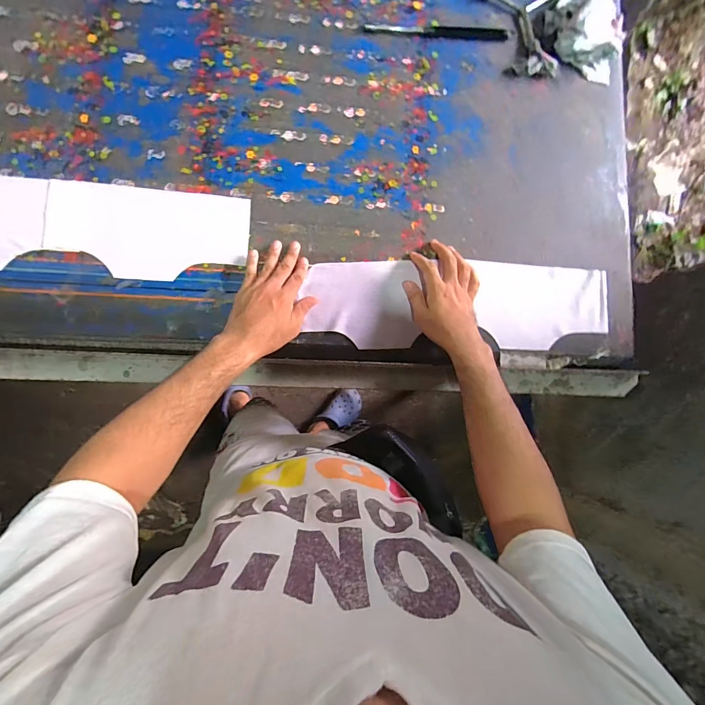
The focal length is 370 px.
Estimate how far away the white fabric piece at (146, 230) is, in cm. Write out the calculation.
Edge pixels: (44, 224), (248, 245)
Real span across the view ≈ 30.8 cm
Apparent span = √((248 − 44)² + (245 − 224)²) = 205 px
Depth = focal length × real span / apparent span = 370 × 30.8 / 205 = 55.6 cm
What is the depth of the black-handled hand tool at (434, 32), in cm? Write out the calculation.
Edge pixels: (359, 28), (509, 35)
Real span across the view ≈ 25.6 cm
Apparent span = √((509 − 359)² + (35 − 28)²) = 150 px
Depth = focal length × real span / apparent span = 370 × 25.6 / 150 = 63.1 cm
